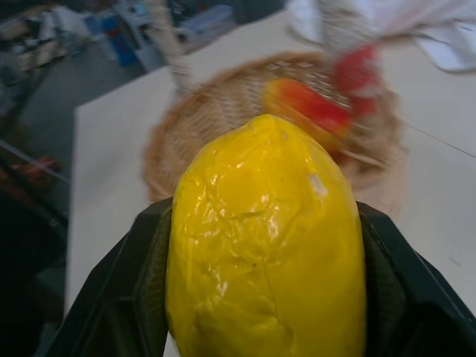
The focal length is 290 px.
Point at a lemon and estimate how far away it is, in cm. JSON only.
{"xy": [266, 271], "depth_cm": 6.0}
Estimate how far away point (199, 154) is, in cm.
8.2
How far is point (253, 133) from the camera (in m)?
0.08
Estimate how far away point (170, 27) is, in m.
0.25
